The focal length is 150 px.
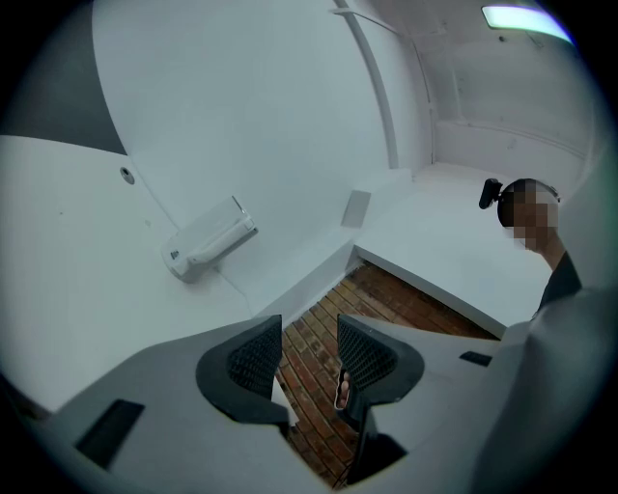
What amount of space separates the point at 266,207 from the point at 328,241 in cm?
36.4

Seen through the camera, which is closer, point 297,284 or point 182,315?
point 182,315

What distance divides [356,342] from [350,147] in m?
0.850

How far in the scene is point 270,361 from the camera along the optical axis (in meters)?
0.094

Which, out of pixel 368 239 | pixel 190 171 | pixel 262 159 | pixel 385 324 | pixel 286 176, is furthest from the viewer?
pixel 368 239

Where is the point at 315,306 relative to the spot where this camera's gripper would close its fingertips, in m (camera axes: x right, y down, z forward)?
(0.032, 0.254, 0.594)

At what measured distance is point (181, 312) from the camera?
0.220 m

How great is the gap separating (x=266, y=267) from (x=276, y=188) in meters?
0.363

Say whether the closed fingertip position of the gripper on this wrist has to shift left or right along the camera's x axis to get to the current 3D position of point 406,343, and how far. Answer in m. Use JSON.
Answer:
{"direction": "right", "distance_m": 0.043}

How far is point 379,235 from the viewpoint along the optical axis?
71.6 centimetres

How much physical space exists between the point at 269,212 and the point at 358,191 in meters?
0.492

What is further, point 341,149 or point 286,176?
point 341,149

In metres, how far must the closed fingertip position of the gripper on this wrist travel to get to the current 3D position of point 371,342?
0.048

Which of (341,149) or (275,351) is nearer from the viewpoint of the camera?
(275,351)

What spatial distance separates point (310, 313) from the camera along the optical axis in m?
0.684

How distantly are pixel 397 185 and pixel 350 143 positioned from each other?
39.5 cm

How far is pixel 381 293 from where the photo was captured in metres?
0.628

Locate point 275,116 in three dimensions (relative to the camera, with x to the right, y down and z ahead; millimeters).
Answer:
(-119, -492, 439)

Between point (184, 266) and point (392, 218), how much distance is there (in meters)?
0.946

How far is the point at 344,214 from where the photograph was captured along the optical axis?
2.700 feet

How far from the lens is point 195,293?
0.307 meters

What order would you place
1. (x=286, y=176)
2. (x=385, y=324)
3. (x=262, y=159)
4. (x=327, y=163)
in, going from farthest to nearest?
1. (x=327, y=163)
2. (x=286, y=176)
3. (x=262, y=159)
4. (x=385, y=324)

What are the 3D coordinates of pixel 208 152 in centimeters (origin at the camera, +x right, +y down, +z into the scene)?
(-32.8, -30.8, 38.0)

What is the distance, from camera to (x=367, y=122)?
659 millimetres

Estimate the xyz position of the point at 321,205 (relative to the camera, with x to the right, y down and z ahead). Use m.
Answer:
(0.069, -0.200, 0.715)

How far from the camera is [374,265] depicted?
29.97 inches

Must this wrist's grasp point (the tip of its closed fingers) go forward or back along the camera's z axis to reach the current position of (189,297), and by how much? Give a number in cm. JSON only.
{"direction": "forward", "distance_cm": 16.6}
